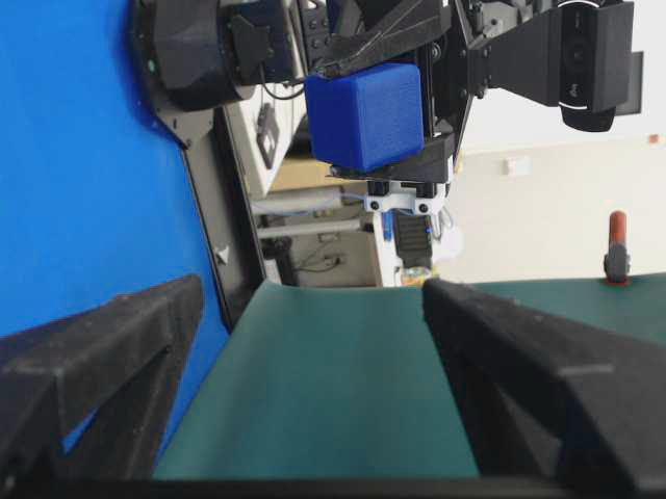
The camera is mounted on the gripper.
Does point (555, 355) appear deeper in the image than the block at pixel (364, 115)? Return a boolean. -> False
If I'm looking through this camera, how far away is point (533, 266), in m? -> 3.200
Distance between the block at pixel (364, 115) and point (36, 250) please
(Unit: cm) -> 35.4
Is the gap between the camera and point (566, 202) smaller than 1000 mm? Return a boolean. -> False
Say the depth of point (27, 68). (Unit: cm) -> 53.4
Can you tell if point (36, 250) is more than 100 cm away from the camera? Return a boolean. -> False
